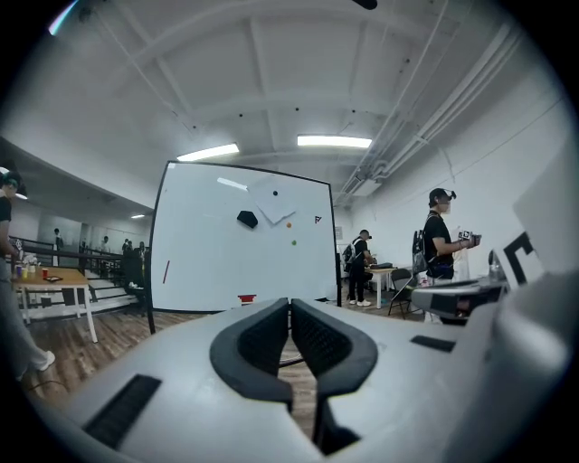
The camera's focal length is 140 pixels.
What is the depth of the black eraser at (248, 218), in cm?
78.9
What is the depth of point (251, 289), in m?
0.724
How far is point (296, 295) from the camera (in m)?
0.818
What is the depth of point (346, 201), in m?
5.182
